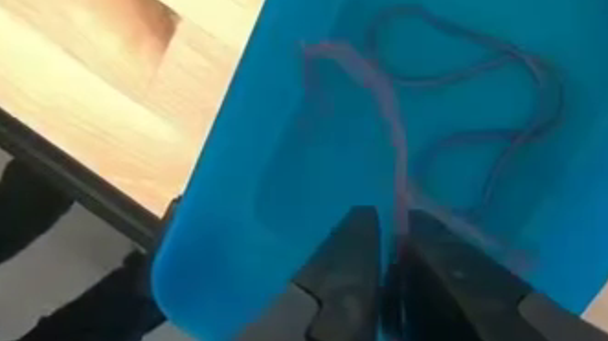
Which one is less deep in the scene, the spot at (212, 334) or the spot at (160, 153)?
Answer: the spot at (212, 334)
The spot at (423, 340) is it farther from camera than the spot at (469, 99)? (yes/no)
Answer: no
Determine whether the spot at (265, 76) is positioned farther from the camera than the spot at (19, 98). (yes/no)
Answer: no
